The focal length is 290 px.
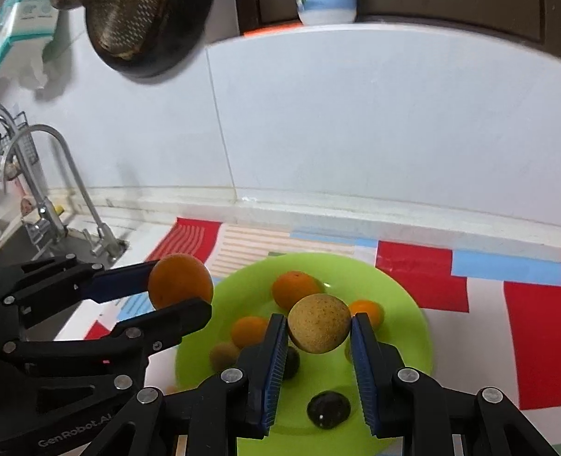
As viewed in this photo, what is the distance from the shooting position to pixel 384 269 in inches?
11.14

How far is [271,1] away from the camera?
262 mm

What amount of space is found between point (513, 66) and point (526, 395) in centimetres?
29.0

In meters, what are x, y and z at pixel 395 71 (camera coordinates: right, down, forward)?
(0.097, -0.142, 0.212)

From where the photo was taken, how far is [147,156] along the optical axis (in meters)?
0.396

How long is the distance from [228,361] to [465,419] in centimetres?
18.9

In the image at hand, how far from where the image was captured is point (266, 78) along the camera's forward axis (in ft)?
0.863

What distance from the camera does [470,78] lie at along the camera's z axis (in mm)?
185

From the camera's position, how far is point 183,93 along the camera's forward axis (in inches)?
12.09

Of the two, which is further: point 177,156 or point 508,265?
point 177,156

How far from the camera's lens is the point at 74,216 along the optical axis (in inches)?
22.21

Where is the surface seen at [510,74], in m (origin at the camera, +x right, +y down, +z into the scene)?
(0.194, -0.142, 0.163)

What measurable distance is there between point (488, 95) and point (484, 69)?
0.025m

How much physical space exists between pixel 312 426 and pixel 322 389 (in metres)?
0.033

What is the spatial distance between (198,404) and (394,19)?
0.344 m

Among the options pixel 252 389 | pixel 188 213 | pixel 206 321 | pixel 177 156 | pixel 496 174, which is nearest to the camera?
pixel 252 389

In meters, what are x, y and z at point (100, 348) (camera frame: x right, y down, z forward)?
(-0.074, 0.046, 0.090)

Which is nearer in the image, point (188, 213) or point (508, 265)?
point (508, 265)

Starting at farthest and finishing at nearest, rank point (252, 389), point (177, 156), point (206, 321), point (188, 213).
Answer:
point (188, 213), point (177, 156), point (206, 321), point (252, 389)

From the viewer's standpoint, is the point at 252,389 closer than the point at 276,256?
Yes

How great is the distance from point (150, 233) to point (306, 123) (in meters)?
0.304

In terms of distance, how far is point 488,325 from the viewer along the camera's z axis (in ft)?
0.681

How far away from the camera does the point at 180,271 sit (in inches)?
5.91
